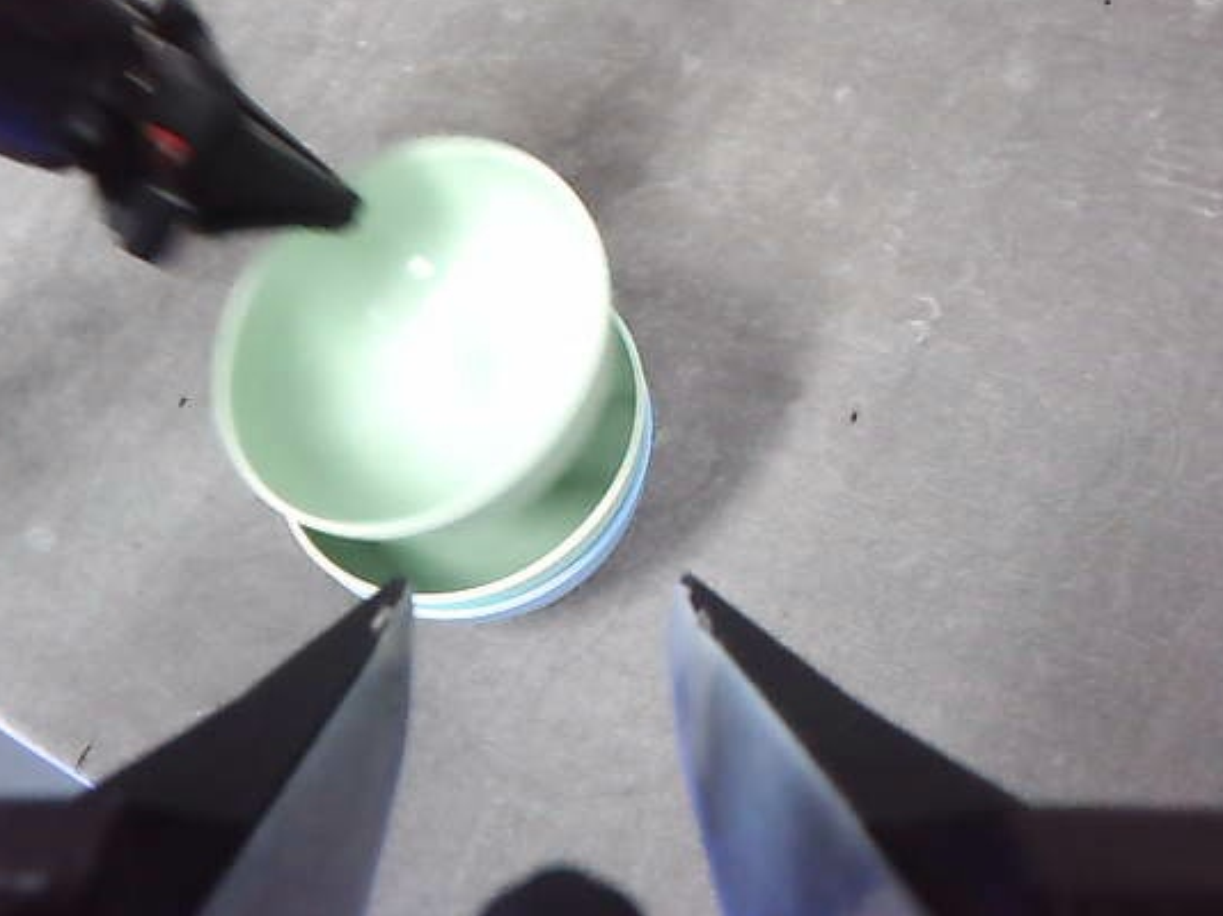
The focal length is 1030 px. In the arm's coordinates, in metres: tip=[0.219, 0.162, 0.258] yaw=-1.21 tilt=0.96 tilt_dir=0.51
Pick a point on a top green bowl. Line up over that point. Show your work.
Top green bowl: pixel (413, 374)
Where the gripper would land: (686, 890)
Gap right in the picture ~ -0.078 m
Gap up in the picture ~ 0.155 m
Picture right, in the arm's axes = (cos(yaw), sin(yaw)) = (cos(-1.21), sin(-1.21)) = (0.353, -0.936)
Picture up, in the arm's axes = (-sin(yaw), cos(yaw)) = (0.936, 0.353)
Move = gap right * picture right + gap up * picture up = -0.078 * (0.353, -0.936) + 0.155 * (0.936, 0.353) = (0.118, 0.128) m
Goal = tip + move = (0.219, 0.162) + (0.118, 0.128) = (0.337, 0.290) m
Length of the move = sqrt(0.118**2 + 0.128**2) = 0.174 m
Lined up before moving (within 0.02 m)? 0.174 >= 0.02, so no
